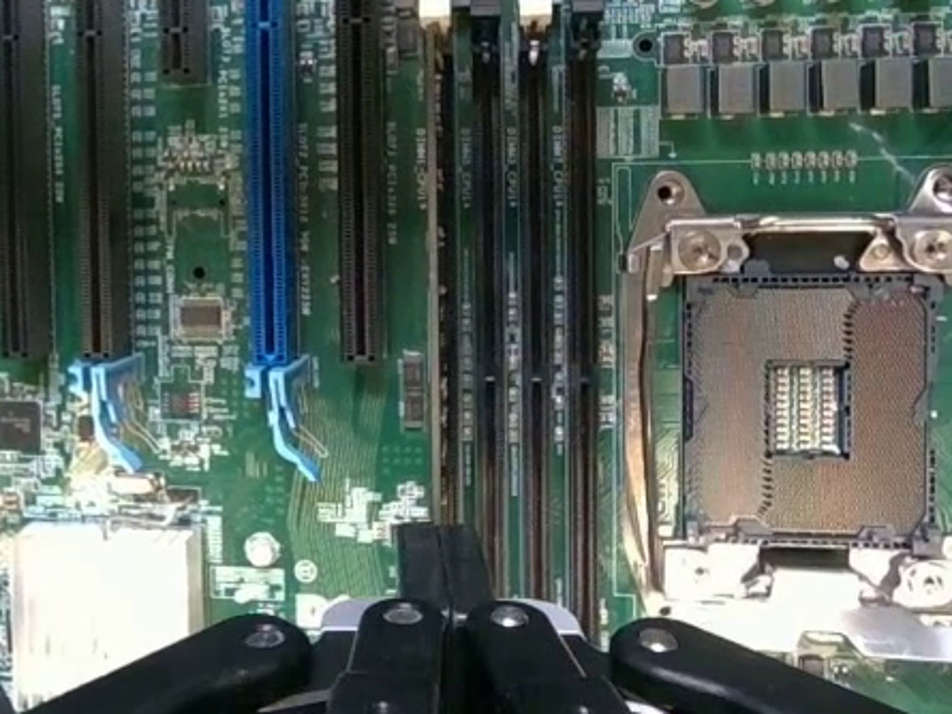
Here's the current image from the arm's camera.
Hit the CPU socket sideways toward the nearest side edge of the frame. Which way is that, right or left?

right

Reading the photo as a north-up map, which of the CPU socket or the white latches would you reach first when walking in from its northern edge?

the white latches

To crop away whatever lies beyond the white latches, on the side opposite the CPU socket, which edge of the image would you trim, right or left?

left

